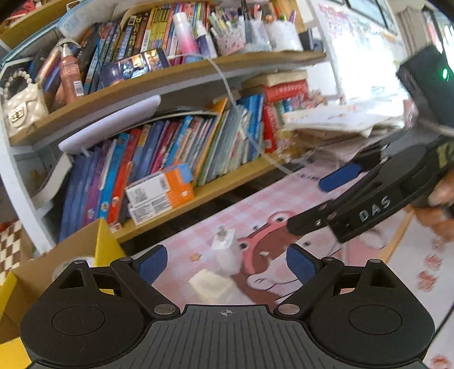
the charger major axis length: 6.9 centimetres.
measured distance the charger at pixel column 227, row 251 to the block at pixel column 210, row 283: 5.4 centimetres.
camera-to-charger distance: 26.9 centimetres.
camera-to-block distance: 22.8 centimetres.
